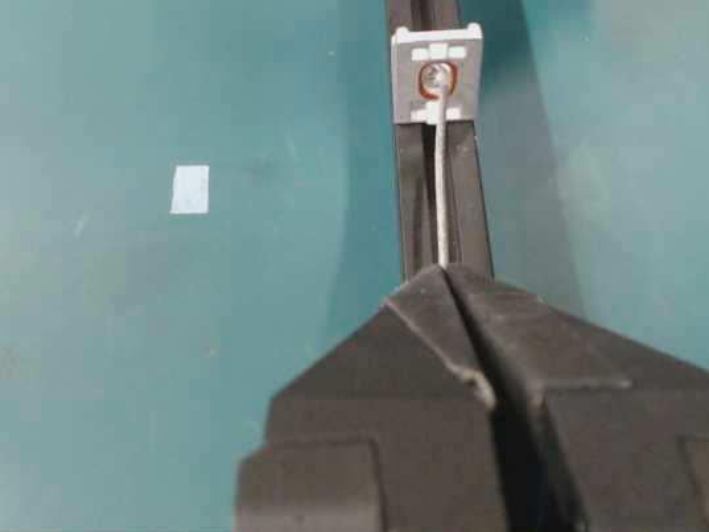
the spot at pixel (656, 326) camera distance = 21.7 centimeters.
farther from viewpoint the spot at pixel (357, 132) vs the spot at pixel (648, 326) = The spot at pixel (357, 132).
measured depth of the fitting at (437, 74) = 19.6 centimeters.
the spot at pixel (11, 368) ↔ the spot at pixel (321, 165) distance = 10.1 centimeters.
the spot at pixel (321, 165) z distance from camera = 25.2 centimeters.
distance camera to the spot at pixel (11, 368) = 22.0 centimeters.
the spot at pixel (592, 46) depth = 27.4 centimeters.
